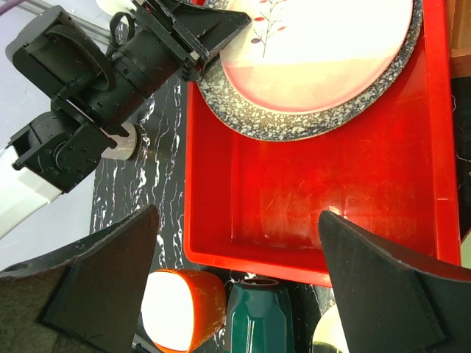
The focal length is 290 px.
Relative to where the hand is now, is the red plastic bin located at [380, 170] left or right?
right
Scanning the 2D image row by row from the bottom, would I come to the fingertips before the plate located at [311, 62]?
yes
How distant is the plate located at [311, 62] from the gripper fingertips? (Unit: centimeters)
25.2
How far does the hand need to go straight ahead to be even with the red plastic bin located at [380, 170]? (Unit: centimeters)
11.8
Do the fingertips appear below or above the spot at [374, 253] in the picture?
above
